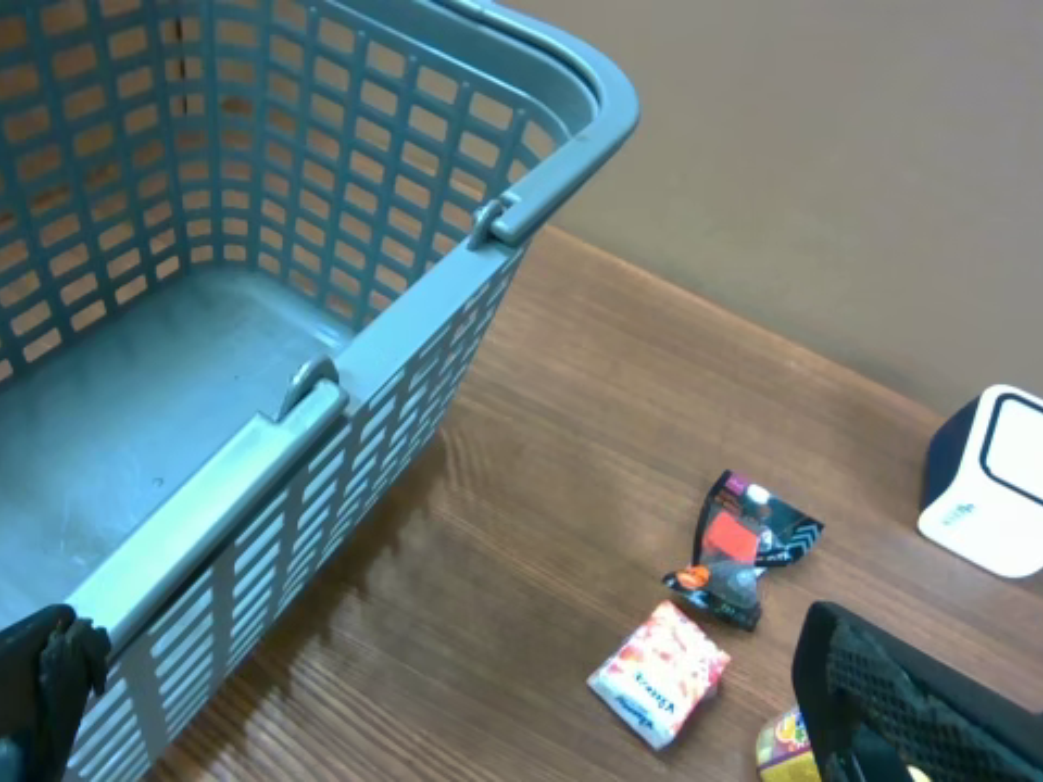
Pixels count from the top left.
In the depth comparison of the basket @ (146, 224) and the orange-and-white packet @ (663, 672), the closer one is the orange-and-white packet.
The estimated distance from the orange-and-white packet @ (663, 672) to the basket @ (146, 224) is 0.443m.
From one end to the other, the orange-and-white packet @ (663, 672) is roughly 0.073m.
